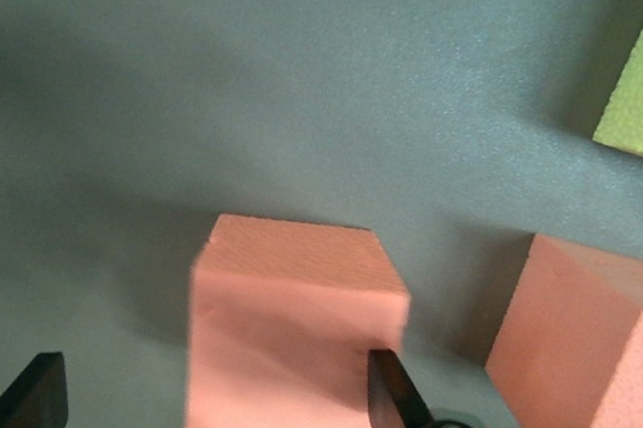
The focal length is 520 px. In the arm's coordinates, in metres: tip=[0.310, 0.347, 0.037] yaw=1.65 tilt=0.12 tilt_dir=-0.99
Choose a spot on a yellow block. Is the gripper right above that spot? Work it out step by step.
Yellow block: at (637, 125)
Spot straight below the gripper: (217, 358)
Error right in the picture: about 0.132 m
Error up in the picture: about 0.072 m
Picture right, in the arm's axes = (cos(yaw), sin(yaw)) = (cos(1.65), sin(1.65)) = (-0.079, 0.997)
Picture up, in the arm's axes = (-sin(yaw), cos(yaw)) = (-0.997, -0.079)
Move = error right * picture right + error up * picture up = 0.132 * (-0.079, 0.997) + 0.072 * (-0.997, -0.079) = (-0.082, 0.126) m
New position = tip + move = (0.310, 0.347) + (-0.082, 0.126) = (0.228, 0.473) m
Length of the move = sqrt((-0.082)^2 + 0.126^2) = 0.150 m
Lined up (within 0.02 m)? 0.150 >= 0.02, so no
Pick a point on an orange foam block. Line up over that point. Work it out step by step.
Orange foam block: at (294, 298)
Spot straight below the gripper: (217, 358)
Error right in the picture: about 0.024 m
Error up in the picture: about 0.030 m
Picture right, in the arm's axes = (cos(yaw), sin(yaw)) = (cos(1.65), sin(1.65)) = (-0.079, 0.997)
Picture up, in the arm's axes = (-sin(yaw), cos(yaw)) = (-0.997, -0.079)
Move = error right * picture right + error up * picture up = 0.024 * (-0.079, 0.997) + 0.030 * (-0.997, -0.079) = (-0.032, 0.022) m
New position = tip + move = (0.310, 0.347) + (-0.032, 0.022) = (0.278, 0.369) m
Length of the move = sqrt((-0.032)^2 + 0.022^2) = 0.039 m
Already lined up (within 0.02 m)? 0.039 >= 0.02, so no
